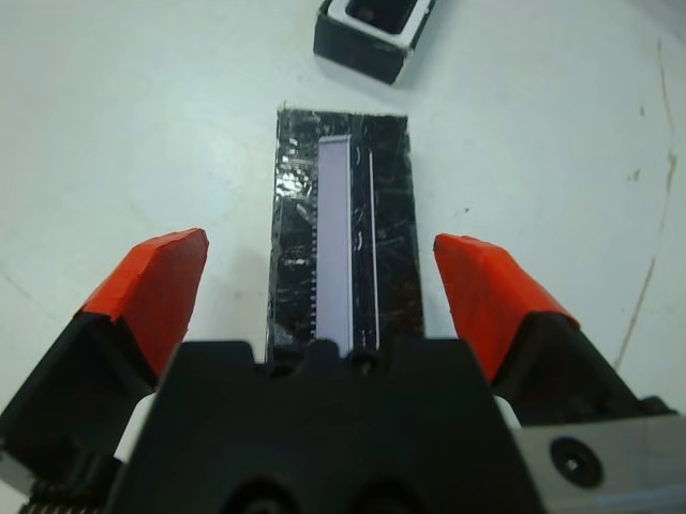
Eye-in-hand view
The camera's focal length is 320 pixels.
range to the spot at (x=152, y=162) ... 15 cm
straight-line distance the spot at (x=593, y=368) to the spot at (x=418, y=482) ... 4 cm
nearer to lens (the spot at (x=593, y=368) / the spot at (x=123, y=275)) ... the spot at (x=593, y=368)
